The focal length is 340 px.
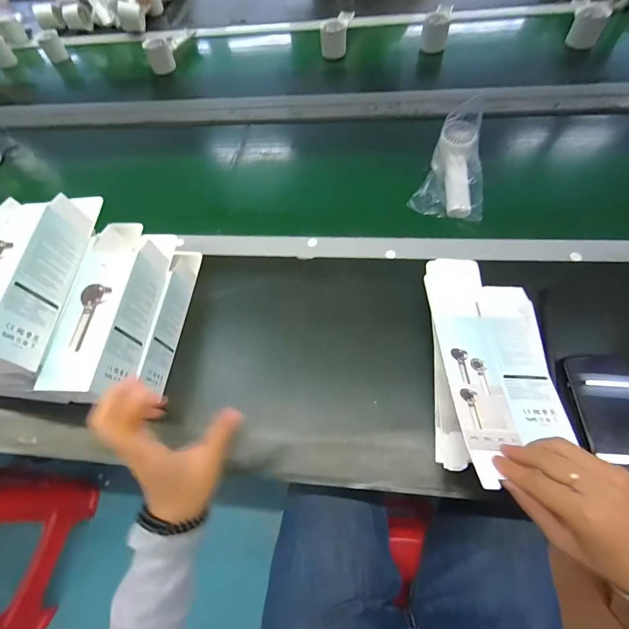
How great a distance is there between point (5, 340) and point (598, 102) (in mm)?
957

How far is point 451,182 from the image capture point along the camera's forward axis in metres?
0.536

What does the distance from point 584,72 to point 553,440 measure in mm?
1125

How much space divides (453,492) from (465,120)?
54.2 cm

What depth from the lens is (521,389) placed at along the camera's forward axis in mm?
364

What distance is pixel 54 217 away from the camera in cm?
36.0

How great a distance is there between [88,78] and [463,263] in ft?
4.338

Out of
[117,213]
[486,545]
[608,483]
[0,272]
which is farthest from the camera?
[117,213]

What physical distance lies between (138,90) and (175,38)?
1.473 ft

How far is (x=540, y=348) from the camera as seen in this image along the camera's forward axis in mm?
400

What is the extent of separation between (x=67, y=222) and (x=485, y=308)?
50.2 cm

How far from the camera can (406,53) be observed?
122.6 cm

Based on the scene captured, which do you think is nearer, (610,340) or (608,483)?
(608,483)

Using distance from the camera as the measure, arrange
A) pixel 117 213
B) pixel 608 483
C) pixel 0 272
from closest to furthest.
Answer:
pixel 608 483, pixel 0 272, pixel 117 213

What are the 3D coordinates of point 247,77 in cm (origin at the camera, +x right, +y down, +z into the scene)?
(-18.9, -66.8, 95.5)

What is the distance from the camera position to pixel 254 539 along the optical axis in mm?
703

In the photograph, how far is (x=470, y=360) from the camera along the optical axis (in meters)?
0.382

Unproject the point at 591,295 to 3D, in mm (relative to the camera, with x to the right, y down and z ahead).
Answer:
(390, -27, 476)

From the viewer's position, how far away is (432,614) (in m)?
0.423

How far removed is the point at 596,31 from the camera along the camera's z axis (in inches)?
27.31

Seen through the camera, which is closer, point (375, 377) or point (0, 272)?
point (0, 272)

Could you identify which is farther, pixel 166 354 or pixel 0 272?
pixel 166 354

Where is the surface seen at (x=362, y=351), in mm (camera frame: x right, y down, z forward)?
(65, 50, 458)
